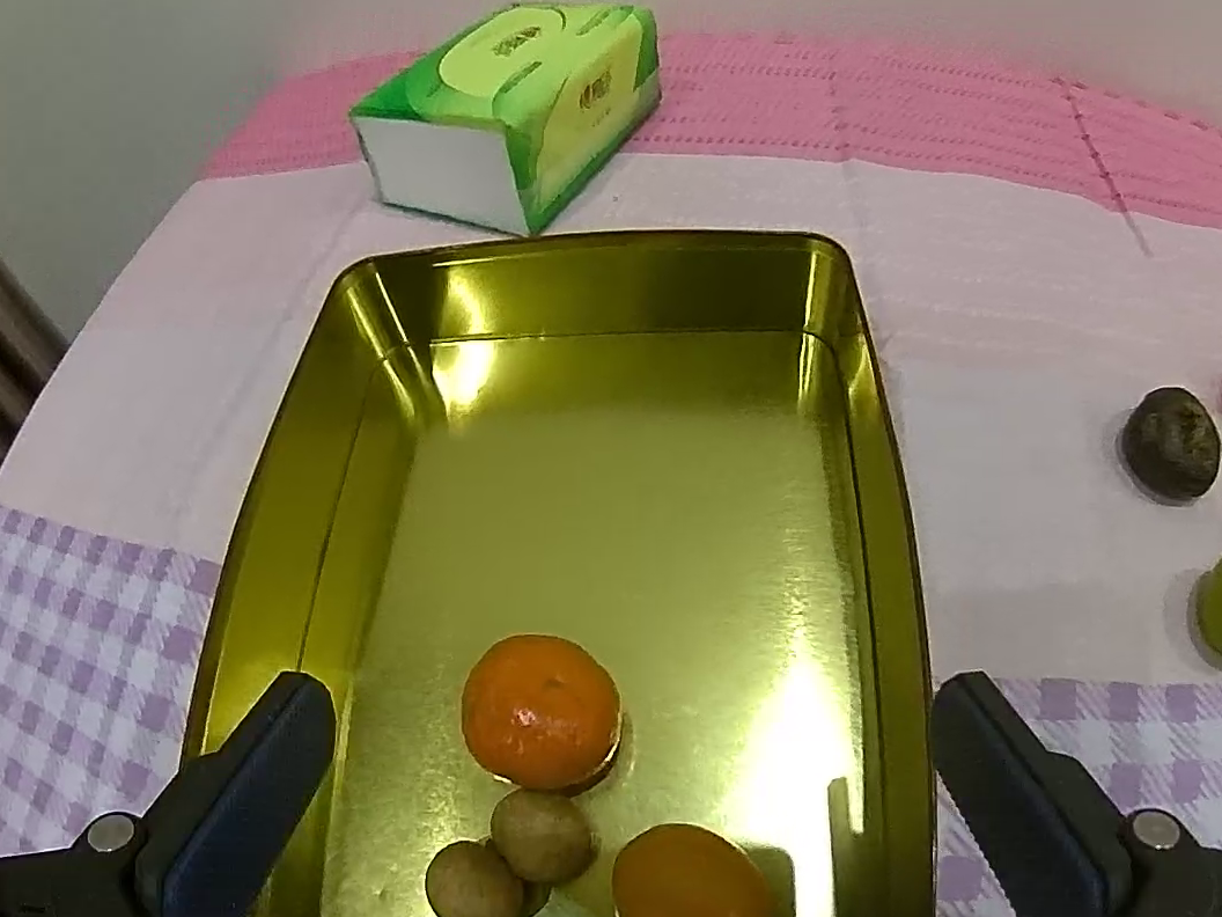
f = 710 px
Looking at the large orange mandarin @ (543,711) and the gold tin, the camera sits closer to the large orange mandarin.
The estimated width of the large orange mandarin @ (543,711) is 3.9 cm.
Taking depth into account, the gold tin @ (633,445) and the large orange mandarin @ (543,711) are 10.3 cm apart.
